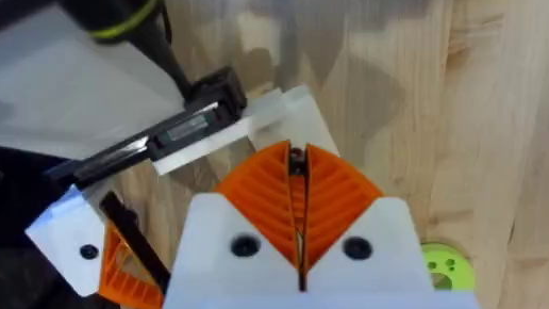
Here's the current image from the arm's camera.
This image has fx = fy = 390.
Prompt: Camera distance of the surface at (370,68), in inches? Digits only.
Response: 14.2

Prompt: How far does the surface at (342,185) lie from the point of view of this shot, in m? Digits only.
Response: 0.166

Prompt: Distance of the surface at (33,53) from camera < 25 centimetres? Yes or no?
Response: yes

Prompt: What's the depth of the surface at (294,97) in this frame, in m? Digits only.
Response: 0.202

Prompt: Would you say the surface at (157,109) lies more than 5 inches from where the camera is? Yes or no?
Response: yes

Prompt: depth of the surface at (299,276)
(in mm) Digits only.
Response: 129

